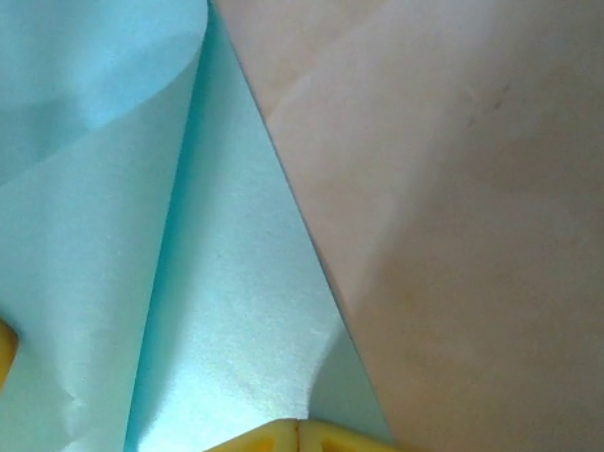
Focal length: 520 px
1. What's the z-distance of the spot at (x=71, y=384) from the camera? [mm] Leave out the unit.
103
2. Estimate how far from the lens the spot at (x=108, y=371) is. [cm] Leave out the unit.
10.2
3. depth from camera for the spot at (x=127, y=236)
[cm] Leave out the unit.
8.5
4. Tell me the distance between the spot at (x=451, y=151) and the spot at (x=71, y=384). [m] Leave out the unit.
0.089
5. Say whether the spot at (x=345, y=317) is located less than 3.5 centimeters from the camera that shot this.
No.
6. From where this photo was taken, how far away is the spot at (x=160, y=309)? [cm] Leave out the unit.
9.7
